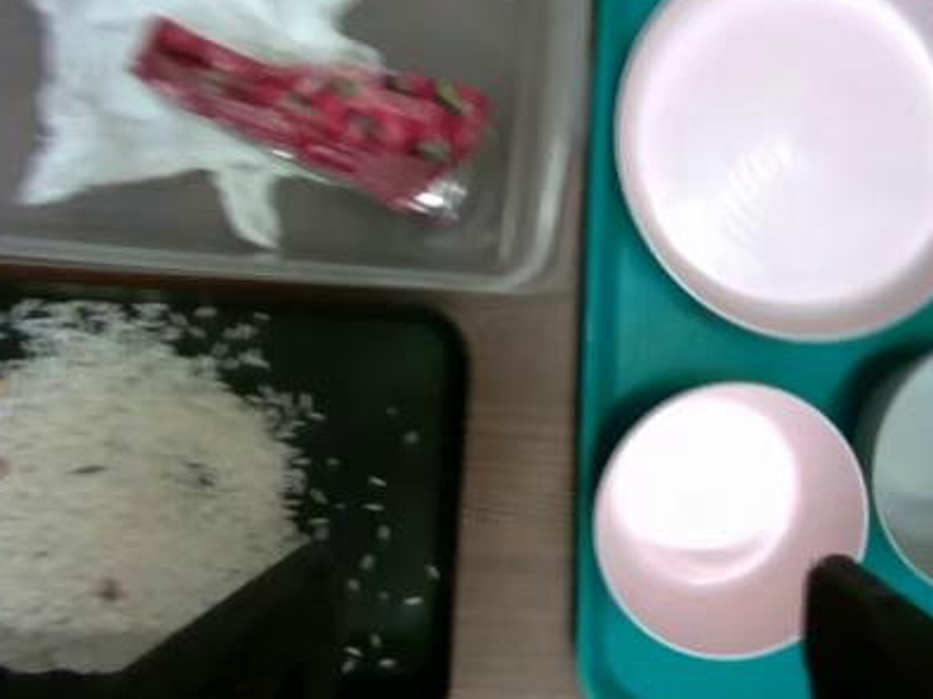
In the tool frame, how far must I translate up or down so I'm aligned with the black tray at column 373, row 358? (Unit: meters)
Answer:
down 0.101 metres
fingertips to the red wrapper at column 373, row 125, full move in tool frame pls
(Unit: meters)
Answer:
left 0.084 metres, up 0.004 metres, forward 0.245 metres
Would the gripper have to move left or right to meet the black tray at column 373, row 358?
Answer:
left
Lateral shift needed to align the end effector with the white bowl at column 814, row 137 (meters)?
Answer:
right 0.115 metres
